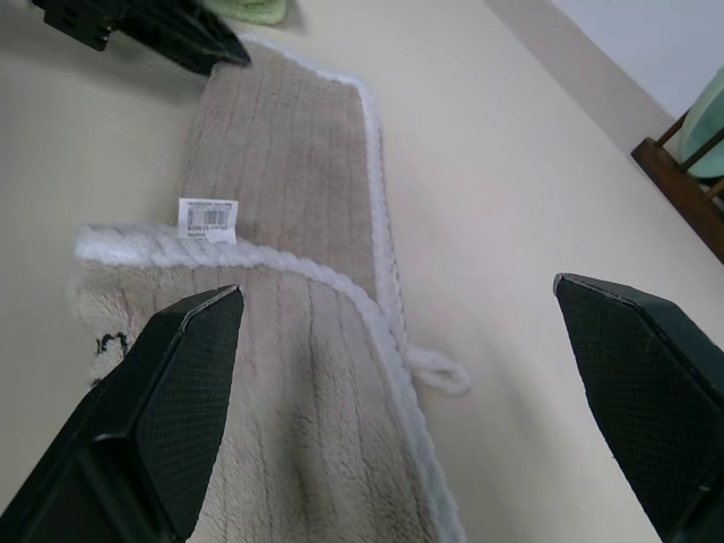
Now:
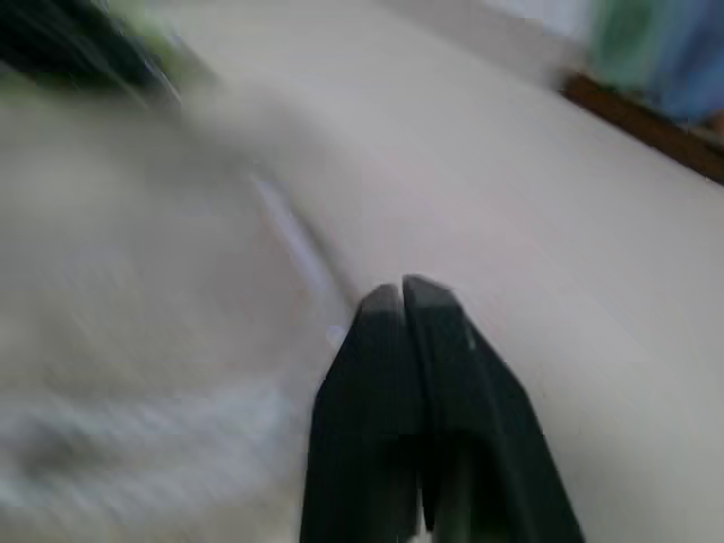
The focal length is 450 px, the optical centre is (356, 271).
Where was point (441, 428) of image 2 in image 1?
on the gripper
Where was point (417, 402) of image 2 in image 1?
on the gripper
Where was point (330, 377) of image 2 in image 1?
on the gripper
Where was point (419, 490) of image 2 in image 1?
on the gripper
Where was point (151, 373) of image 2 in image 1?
hidden
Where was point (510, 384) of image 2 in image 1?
on the gripper
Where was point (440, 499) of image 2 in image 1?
on the gripper
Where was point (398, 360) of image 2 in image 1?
on the gripper
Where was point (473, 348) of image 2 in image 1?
on the gripper
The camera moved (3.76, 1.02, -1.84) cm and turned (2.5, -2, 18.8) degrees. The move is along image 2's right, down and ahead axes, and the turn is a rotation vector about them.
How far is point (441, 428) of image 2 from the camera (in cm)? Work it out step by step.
In image 1: it moves with the camera, so can't triangulate
Depth ≈ 5.9 cm
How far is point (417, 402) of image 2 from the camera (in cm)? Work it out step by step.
In image 1: it moves with the camera, so can't triangulate
Depth ≈ 6.2 cm
